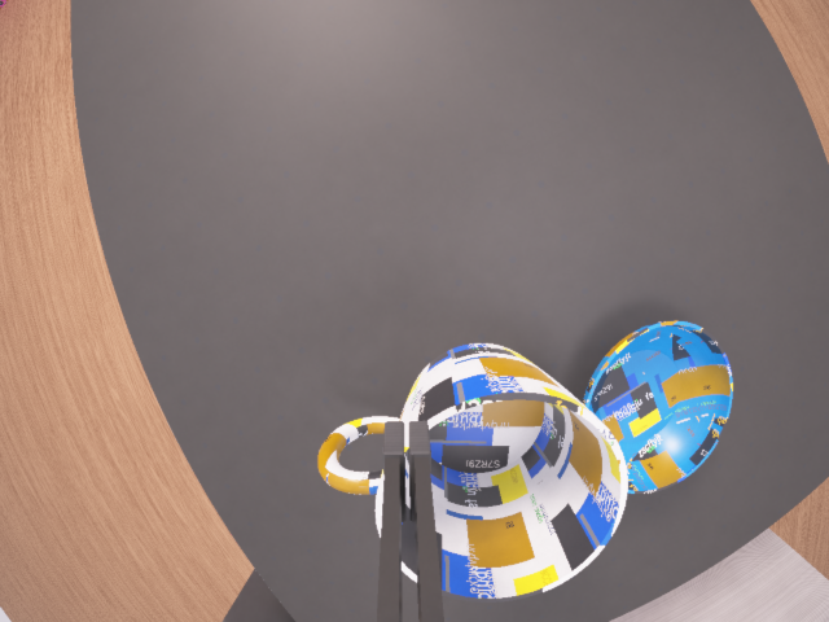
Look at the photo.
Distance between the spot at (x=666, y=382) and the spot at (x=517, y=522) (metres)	0.137 meters
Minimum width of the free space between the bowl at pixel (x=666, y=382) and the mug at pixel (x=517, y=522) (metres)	0.008 meters
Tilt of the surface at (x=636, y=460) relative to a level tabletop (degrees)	48 degrees
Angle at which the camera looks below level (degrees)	84 degrees
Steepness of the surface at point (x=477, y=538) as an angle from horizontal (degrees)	89 degrees
